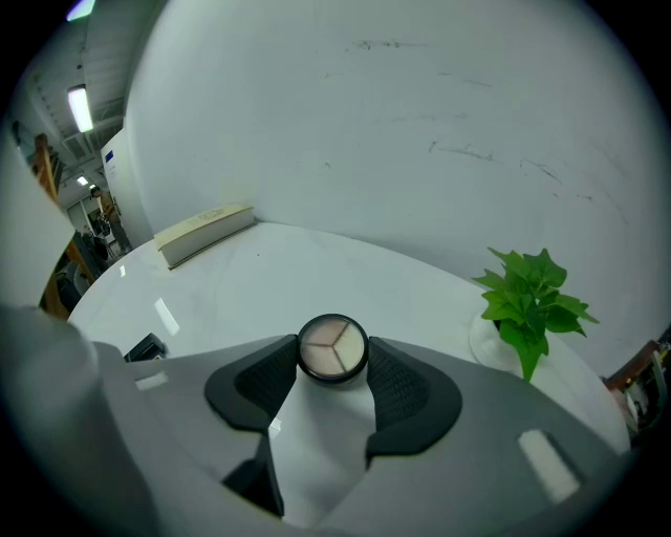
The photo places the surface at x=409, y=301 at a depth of 16.8 cm.
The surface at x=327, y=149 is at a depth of 22.5 cm.
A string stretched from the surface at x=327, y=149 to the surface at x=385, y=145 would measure 9.2 cm.
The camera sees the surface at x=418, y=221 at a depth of 22.8 cm.
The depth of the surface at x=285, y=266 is 22.4 cm.
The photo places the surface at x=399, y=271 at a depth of 21.2 cm.
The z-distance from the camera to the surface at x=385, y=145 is 19.0 cm.
